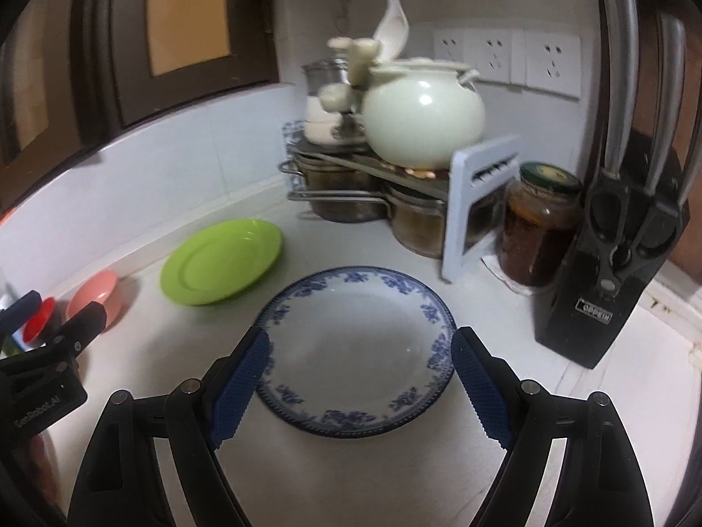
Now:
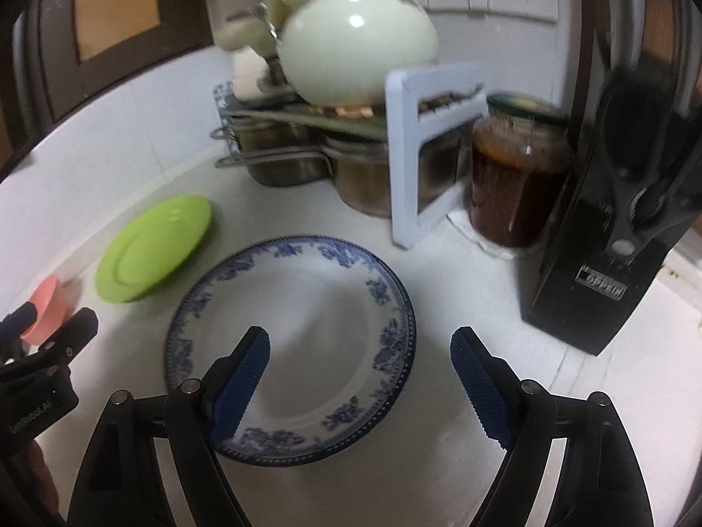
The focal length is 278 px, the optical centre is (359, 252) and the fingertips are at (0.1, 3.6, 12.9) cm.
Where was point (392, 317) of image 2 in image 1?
[441, 332]
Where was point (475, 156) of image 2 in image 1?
[507, 213]
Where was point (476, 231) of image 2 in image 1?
[503, 272]
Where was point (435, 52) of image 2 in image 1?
[484, 126]
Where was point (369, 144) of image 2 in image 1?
[426, 199]
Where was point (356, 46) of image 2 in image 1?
[426, 121]
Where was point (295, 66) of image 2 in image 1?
[376, 131]
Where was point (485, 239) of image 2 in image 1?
[510, 278]
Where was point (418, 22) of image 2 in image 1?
[474, 104]
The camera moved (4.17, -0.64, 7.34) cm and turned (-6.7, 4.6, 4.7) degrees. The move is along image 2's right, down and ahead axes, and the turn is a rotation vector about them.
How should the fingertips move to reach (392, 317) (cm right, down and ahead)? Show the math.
Match in image 1: (441, 332)
Lens distortion: too large to triangulate
Estimated depth ~ 21.0 cm
Right of the camera = (x - centre x) * depth / focal length = (392 - 359) * 21.0 / 278 = 2.5 cm
Down from the camera = (y - centre y) * depth / focal length = (317 - 252) * 21.0 / 278 = 4.9 cm
Offset = (right, down, depth) - fingertips = (2.5, 4.9, 21.0) - (0.1, 3.6, 12.9) = (2.4, 1.3, 8.1) cm
Between the fingers? no
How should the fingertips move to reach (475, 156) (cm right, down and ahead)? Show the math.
Match in image 1: (507, 213)
Lens distortion: too large to triangulate
Estimated depth ~ 23.7 cm
Right of the camera ~ 11.0 cm
Down from the camera ~ -9.1 cm
Offset = (right, down, depth) - fingertips = (11.0, -9.1, 23.7) - (0.1, 3.6, 12.9) = (10.9, -12.7, 10.8) cm
Between the fingers? no
